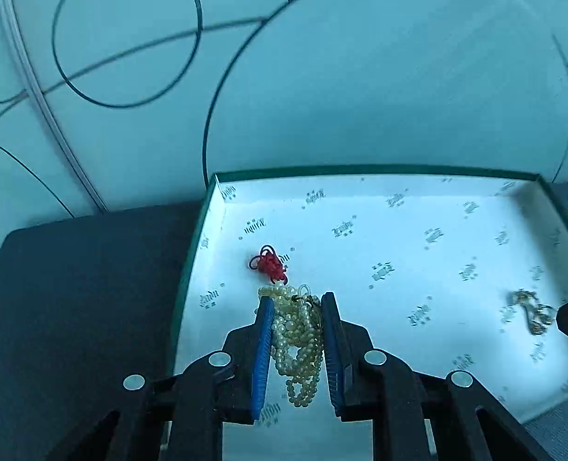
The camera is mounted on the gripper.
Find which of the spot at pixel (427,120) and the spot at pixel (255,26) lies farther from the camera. The spot at pixel (427,120)
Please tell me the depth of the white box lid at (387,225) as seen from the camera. 225 millimetres
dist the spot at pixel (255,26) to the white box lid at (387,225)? 194 millimetres
